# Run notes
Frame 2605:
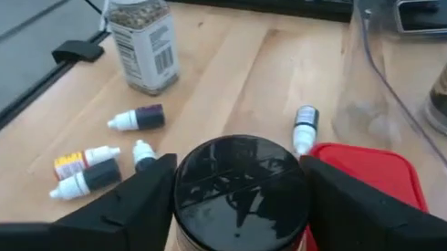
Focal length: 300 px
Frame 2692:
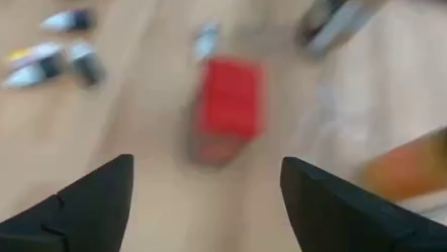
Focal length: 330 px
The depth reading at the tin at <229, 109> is 24.0 cm.
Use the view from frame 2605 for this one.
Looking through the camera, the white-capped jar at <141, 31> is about 24.9 cm away.
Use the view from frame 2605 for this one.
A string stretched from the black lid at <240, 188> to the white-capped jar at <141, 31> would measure 20.1 cm.
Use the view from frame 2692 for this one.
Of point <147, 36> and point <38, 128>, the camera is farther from point <147, 36>.
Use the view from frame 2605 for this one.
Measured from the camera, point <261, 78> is 31.2 cm away.
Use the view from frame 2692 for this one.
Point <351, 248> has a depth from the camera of 7.6 cm.
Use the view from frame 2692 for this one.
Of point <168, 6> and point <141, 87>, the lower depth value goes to point <141, 87>.
